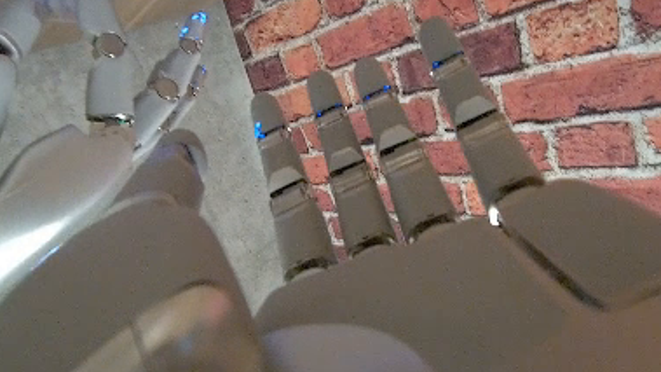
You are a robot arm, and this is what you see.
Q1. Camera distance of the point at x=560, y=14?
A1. The point at x=560, y=14 sits about 42.6 centimeters away.

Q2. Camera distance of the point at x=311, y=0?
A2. The point at x=311, y=0 sits about 62.9 centimeters away.

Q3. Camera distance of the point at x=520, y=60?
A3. The point at x=520, y=60 sits about 47.4 centimeters away.

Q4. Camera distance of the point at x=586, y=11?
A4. The point at x=586, y=11 sits about 41.0 centimeters away.

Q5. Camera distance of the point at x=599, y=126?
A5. The point at x=599, y=126 sits about 45.7 centimeters away.

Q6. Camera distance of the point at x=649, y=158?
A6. The point at x=649, y=158 sits about 44.1 centimeters away.

